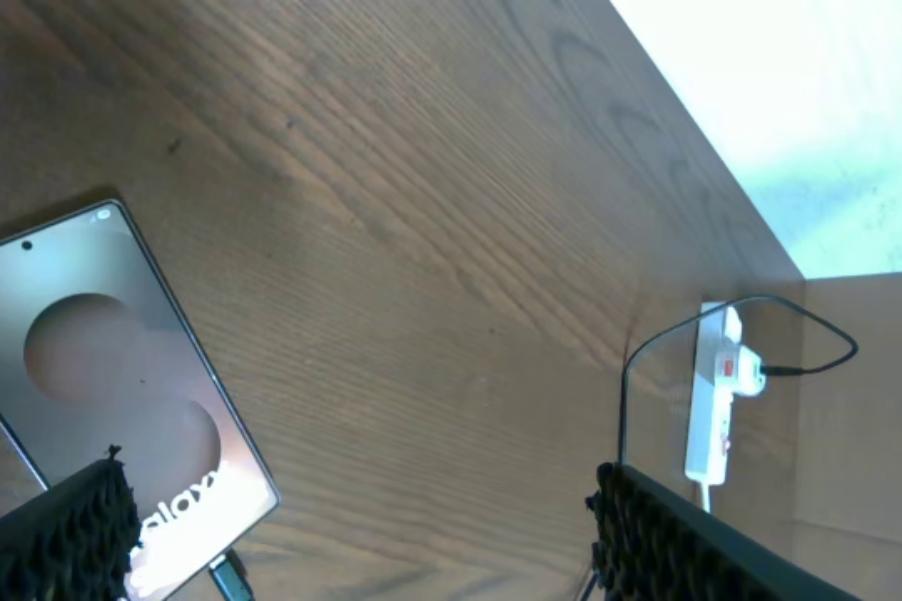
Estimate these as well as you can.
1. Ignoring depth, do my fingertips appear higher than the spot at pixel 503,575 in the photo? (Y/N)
Y
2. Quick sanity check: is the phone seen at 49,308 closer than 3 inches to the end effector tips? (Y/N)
N
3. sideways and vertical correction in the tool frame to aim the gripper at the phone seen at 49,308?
left: 5.0 inches, down: 0.8 inches
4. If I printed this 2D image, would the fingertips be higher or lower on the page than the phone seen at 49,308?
lower
